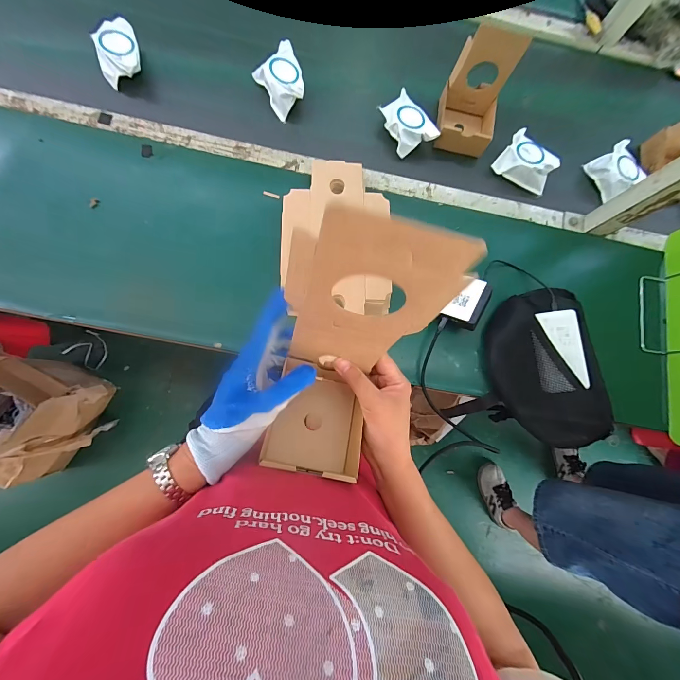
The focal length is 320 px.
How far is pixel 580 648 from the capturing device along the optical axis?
1136mm

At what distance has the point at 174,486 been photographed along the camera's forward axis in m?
0.291

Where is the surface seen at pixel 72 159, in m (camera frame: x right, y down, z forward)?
(-0.463, -0.312, 0.555)

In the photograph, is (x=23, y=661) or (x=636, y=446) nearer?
(x=23, y=661)

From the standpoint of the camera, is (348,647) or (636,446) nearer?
(348,647)

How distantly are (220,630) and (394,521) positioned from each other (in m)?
0.210

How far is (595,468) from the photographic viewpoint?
110.8cm

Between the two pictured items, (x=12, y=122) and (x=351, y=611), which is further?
(x=12, y=122)

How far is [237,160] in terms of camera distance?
596mm

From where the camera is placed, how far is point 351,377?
0.333 meters

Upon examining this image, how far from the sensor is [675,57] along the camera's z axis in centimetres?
74.1

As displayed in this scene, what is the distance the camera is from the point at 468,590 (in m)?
0.299

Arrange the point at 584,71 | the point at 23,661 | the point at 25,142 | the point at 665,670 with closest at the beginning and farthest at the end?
the point at 23,661
the point at 25,142
the point at 584,71
the point at 665,670

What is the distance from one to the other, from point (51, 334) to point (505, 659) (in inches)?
60.74

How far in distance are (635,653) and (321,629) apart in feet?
6.197

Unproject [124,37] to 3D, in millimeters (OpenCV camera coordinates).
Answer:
(-384, -540, 572)

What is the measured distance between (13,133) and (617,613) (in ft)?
7.523

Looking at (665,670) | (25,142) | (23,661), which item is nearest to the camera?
(23,661)

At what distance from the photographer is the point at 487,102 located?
625 millimetres

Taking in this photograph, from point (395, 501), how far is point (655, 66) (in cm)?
117.2

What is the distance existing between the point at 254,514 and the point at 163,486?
103mm

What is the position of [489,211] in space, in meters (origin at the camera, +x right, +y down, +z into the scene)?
(0.293, -0.253, 0.630)

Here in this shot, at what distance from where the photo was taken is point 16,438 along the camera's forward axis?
0.910m
